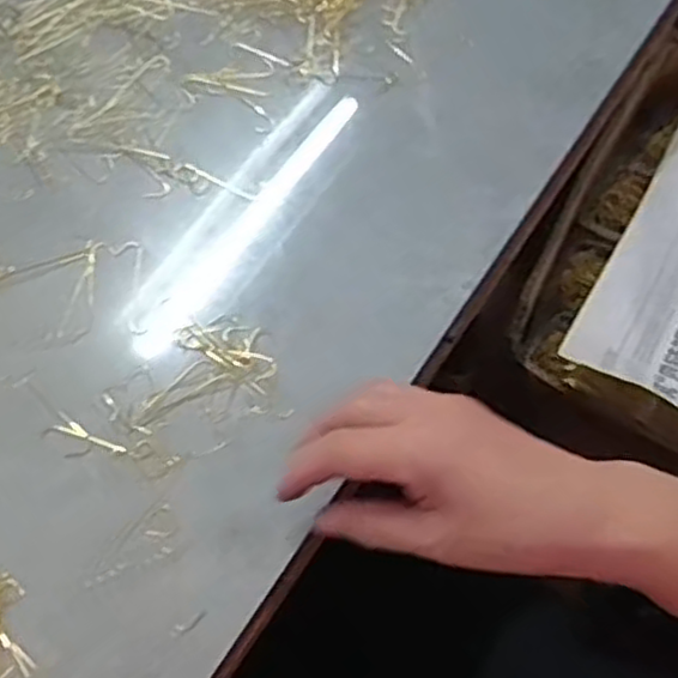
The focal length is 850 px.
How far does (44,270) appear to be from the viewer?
0.50 m

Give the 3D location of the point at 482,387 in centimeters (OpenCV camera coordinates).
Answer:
(9.2, 3.2, 57.6)

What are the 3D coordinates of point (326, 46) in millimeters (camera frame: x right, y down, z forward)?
(-11, -203, 594)

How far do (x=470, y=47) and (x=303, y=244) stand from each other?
0.18 metres

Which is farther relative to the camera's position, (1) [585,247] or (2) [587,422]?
(1) [585,247]

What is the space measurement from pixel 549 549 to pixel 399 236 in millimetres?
223

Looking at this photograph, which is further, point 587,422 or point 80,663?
point 587,422

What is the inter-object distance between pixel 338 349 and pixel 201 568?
0.474ft

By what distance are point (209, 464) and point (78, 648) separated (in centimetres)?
11.2

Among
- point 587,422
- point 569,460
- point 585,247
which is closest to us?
point 569,460

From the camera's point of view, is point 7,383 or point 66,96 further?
point 66,96

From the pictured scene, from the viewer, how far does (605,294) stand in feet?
1.97

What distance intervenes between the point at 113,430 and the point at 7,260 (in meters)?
0.14

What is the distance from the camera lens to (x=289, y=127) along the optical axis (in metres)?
0.56

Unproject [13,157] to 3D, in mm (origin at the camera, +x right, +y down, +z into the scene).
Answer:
(-219, -122, 547)

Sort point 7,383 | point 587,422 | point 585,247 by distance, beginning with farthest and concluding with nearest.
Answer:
point 585,247 → point 587,422 → point 7,383

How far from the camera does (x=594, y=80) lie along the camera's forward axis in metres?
0.57

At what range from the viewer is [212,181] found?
53.7cm

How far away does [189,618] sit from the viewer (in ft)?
1.32

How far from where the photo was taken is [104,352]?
1.558 feet

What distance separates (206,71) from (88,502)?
31.5cm

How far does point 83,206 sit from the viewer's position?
529mm

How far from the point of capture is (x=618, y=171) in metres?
0.69
